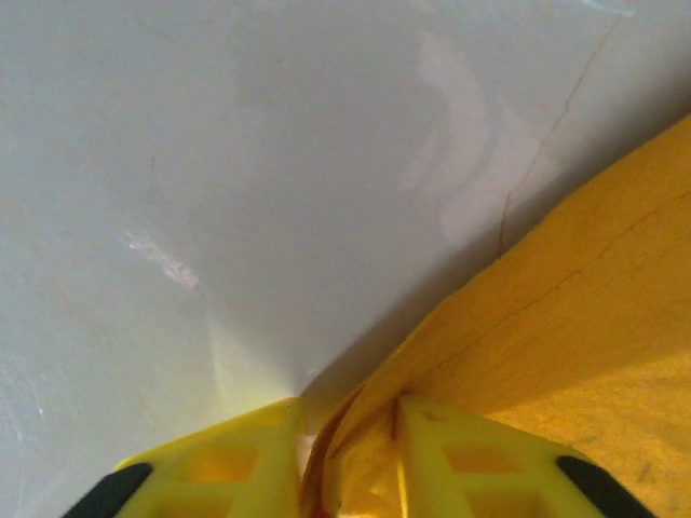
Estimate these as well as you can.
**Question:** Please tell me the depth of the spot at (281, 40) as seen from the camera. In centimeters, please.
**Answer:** The depth is 6.3 cm.

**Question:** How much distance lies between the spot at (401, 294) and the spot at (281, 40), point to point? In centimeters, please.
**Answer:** Looks like 4.7 cm.

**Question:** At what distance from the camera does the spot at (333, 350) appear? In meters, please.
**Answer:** 0.085 m or so.

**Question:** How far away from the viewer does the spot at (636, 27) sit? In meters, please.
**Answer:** It's roughly 0.065 m from the lens.

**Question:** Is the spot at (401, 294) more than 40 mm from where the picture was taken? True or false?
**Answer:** True

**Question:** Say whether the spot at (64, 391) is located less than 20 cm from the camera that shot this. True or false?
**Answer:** True

